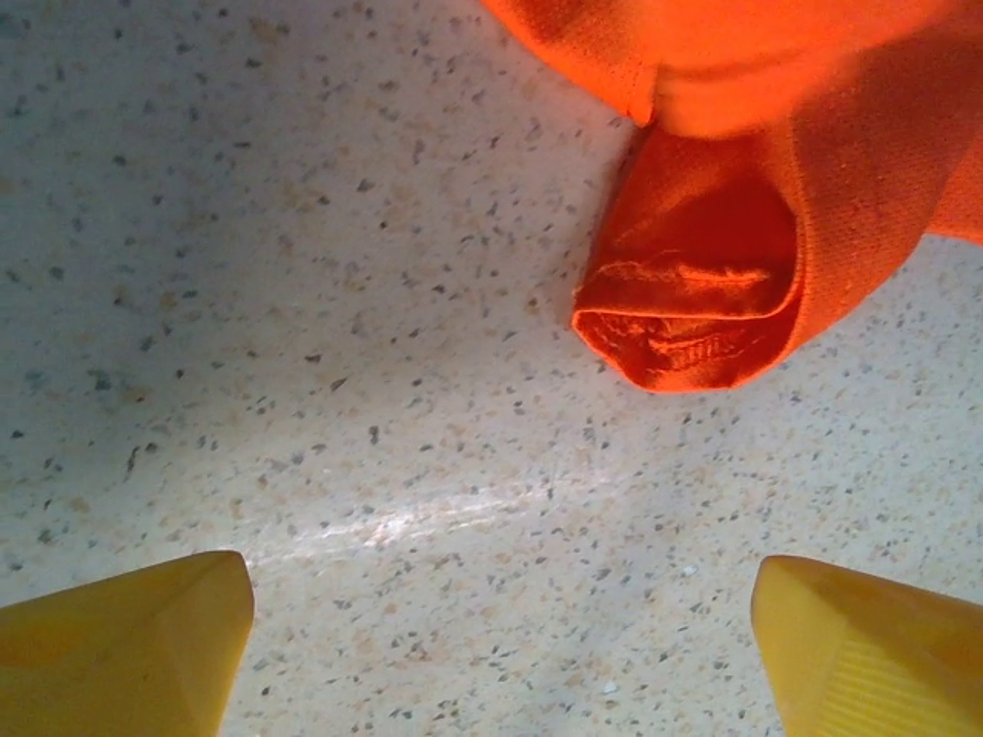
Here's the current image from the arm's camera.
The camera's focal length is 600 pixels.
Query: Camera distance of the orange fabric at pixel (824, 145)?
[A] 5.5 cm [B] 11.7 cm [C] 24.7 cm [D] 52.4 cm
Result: [B] 11.7 cm
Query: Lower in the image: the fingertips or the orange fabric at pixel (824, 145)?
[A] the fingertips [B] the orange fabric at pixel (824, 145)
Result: [A] the fingertips
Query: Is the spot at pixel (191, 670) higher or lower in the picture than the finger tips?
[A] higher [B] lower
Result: [B] lower
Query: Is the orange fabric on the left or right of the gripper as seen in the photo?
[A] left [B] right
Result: [B] right
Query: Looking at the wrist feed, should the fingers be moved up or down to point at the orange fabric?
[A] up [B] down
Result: [A] up
